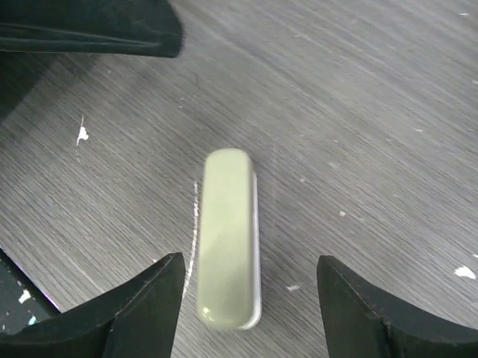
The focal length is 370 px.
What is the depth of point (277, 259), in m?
0.24
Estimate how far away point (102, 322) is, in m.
0.08
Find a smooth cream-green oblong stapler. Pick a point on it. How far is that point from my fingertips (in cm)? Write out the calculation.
Where the fingertips would meet: at (249, 263), depth: about 14.9 cm
Smooth cream-green oblong stapler: at (227, 299), depth: about 18.4 cm
Ahead = object depth - fingertip depth = 18.4 - 14.9 = 3.5 cm
Right of the fingertips: about -1.1 cm
Down from the fingertips: about 2.2 cm
Distance = sqrt(ahead^2 + right^2 + down^2) = sqrt(3.5^2 + (-1.1)^2 + 2.2^2) = 4.3 cm
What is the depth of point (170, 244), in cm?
24.6
